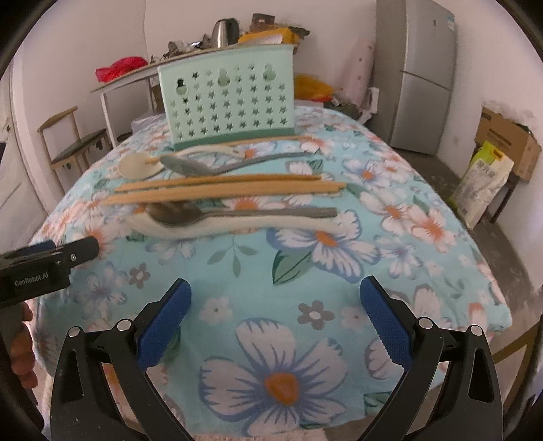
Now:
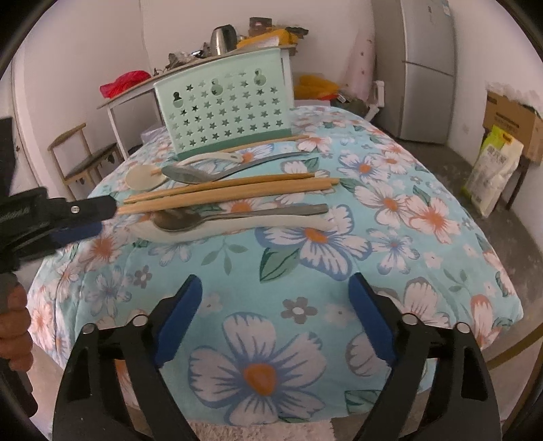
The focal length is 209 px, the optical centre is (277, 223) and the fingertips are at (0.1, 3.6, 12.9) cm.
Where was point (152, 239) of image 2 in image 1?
[148, 233]
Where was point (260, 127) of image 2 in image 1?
[264, 124]
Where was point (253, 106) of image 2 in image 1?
[258, 101]
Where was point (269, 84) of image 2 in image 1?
[278, 80]
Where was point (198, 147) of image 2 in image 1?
[197, 138]
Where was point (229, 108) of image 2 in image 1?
[234, 101]
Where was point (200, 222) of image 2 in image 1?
[201, 217]
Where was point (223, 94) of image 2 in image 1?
[229, 86]
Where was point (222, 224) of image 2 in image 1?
[226, 221]
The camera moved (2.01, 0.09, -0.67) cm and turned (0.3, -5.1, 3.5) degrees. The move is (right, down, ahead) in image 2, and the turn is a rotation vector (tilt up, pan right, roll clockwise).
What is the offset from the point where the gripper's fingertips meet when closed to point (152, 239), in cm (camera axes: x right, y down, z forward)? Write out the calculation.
Match in image 1: (148, 233)
Lens distortion: too large to triangulate
Depth ≈ 15.2 cm
Right of the camera ≈ -10.5 cm
Down from the camera ≈ 1.4 cm
From the fingertips = (right, down, depth) - fingertips = (-10.5, 1.4, 15.2) - (0.1, 3.6, 12.9) = (-10.6, -2.2, 2.3) cm
Would the fingertips close on that exact spot? no
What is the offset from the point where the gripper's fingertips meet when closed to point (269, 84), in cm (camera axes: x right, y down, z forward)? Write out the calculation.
Match in image 1: (278, 80)
Lens distortion: large, but it has little effect on this depth
With the camera's turn undone = (278, 80) rotated by (-0.3, 5.1, -3.5) degrees = (288, 81)
Disparity in x = 288 - 269 = 19 px
Pixels from centre = 288 - 277 = 11 px
Depth = (focal length × move right - pixels from centre × move ahead) / disparity = (209 × 2.01 - 11 × (-0.67)) / 19 = (420.09 - (-7.37)) / 19 = 427.46 / 19 = 22.5 cm
Right of the camera ≈ -1.0 cm
Down from the camera ≈ -17.7 cm
From the fingertips = (right, down, depth) - fingertips = (-1.0, -17.7, 22.5) - (0.1, 3.6, 12.9) = (-1.1, -21.3, 9.6) cm
Would the fingertips close on that exact spot? no
